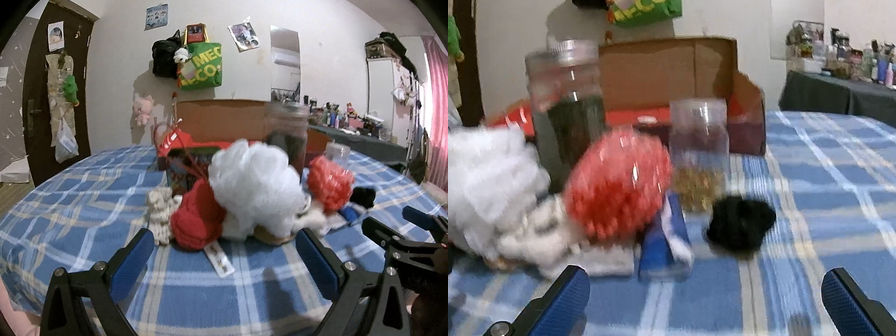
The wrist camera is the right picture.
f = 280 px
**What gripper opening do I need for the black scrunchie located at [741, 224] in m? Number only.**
0.036

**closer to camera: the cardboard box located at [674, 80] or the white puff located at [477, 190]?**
white puff

